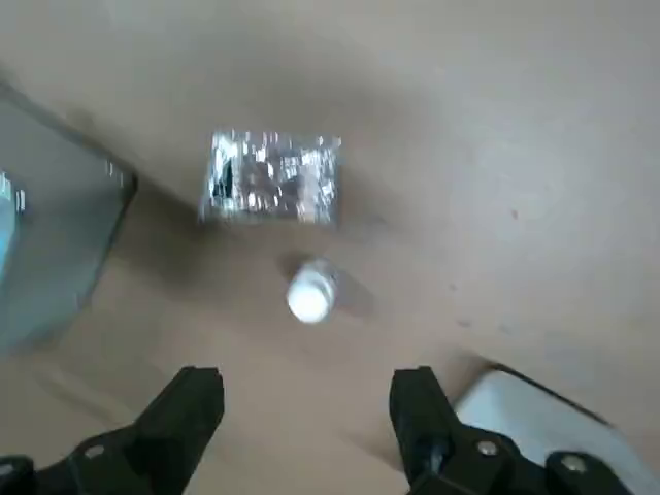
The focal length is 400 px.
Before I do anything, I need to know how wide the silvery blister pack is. About 73 mm.
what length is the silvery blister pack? About 117 mm.
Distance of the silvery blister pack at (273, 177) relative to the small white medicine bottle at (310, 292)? About 107 mm.
